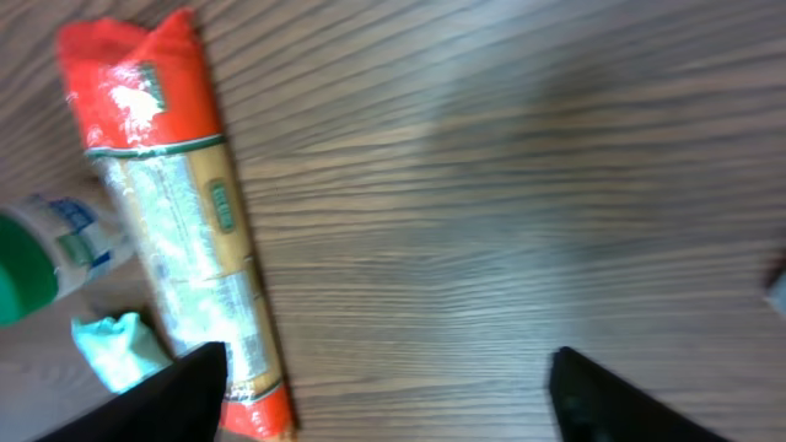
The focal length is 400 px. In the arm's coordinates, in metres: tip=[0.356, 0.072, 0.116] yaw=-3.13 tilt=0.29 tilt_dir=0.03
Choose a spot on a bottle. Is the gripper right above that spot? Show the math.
Bottle: pixel (66, 243)
Going straight down, the gripper lands at: (461, 190)
Gap right in the picture ≈ -0.230 m
Gap up in the picture ≈ -0.042 m
Picture right, in the arm's axes = (cos(yaw), sin(yaw)) = (cos(-3.13), sin(-3.13)) = (-1.000, -0.012)
Picture up, in the arm's axes = (-sin(yaw), cos(yaw)) = (0.012, -1.000)
Move = gap right × picture right + gap up × picture up = -0.230 × (-1.000, -0.012) + (-0.042) × (0.012, -1.000) = (0.229, 0.045) m
Goal = tip + move = (0.356, 0.072) + (0.229, 0.045) = (0.585, 0.117) m
Length of the move = √(0.229² + 0.045²) = 0.233 m
Lined up (within 0.02 m)? 0.233 ≥ 0.02, so no
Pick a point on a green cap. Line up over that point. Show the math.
Green cap: pixel (28, 280)
Going straight down, the gripper lands at: (461, 190)
Gap right in the picture ≈ -0.229 m
Gap up in the picture ≈ -0.053 m
Picture right, in the arm's axes = (cos(yaw), sin(yaw)) = (cos(-3.13), sin(-3.13)) = (-1.000, -0.012)
Picture up, in the arm's axes = (-sin(yaw), cos(yaw)) = (0.012, -1.000)
Move = gap right × picture right + gap up × picture up = -0.229 × (-1.000, -0.012) + (-0.053) × (0.012, -1.000) = (0.228, 0.056) m
Goal = tip + move = (0.356, 0.072) + (0.228, 0.056) = (0.584, 0.128) m
Length of the move = √(0.228² + 0.056²) = 0.235 m
Lined up before the move (within 0.02 m)? 0.235 ≥ 0.02, so no
